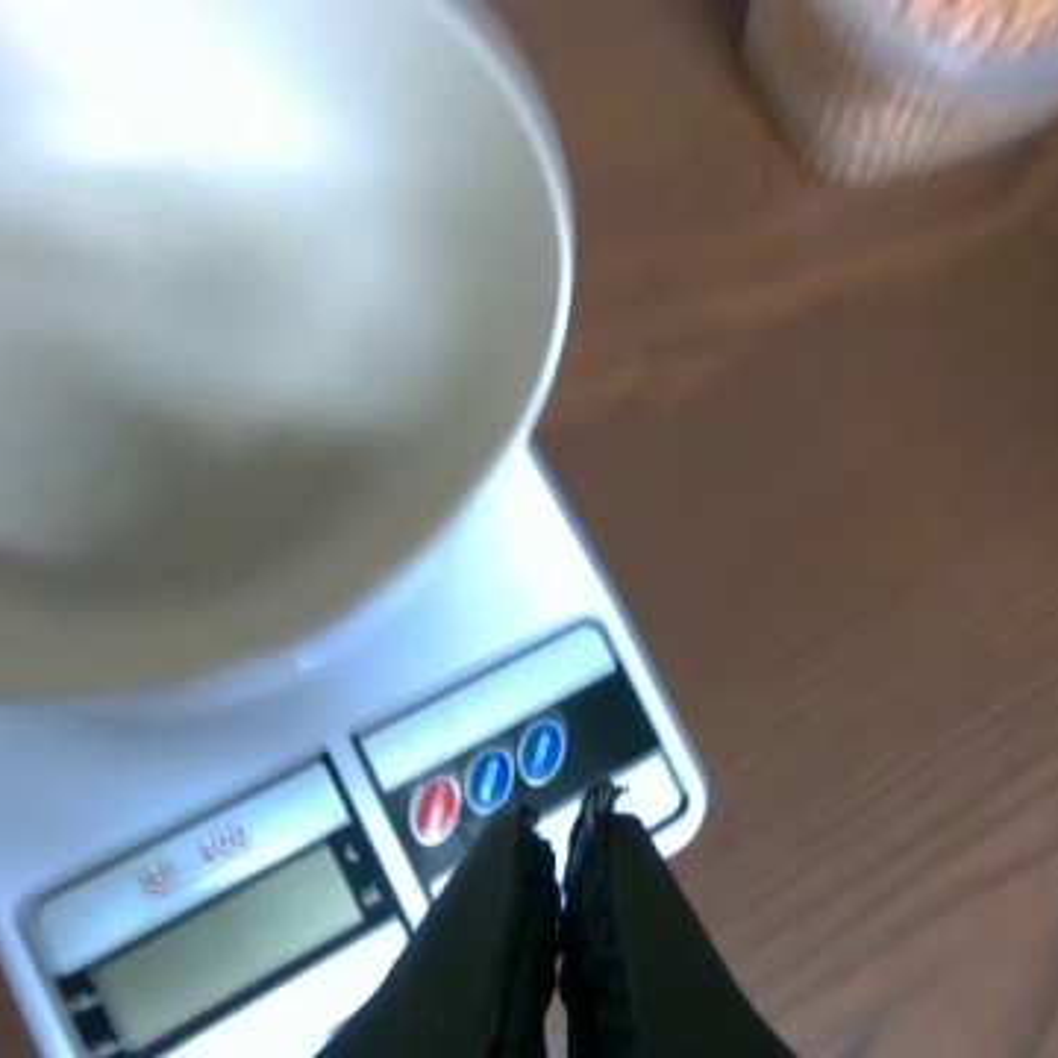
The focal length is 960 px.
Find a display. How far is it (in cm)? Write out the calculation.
Pixel: (224, 950)
Edges: (205, 906), (250, 988)
Apparent size = √((250 − 205)² + (988 − 906)²) = 94 px
Real size ≈ 2.0 cm
Depth = focal length × real size / apparent size = 960 × 2.0 / 94 = 20.4 cm
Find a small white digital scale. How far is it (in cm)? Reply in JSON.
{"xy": [204, 853], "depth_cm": 20.3}
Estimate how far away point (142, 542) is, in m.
0.212
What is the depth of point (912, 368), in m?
0.322
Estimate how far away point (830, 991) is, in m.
0.246
